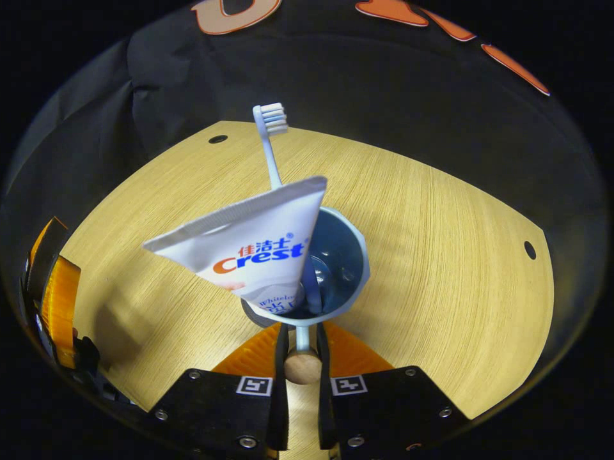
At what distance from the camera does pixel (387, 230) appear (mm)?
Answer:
roughly 254 millimetres
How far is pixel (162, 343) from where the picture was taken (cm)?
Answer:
roughly 14.4 centimetres
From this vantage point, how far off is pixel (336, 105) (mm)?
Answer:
roughly 362 millimetres
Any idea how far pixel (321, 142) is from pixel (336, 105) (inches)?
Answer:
roughly 4.2 inches
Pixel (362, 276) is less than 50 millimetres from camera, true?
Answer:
no
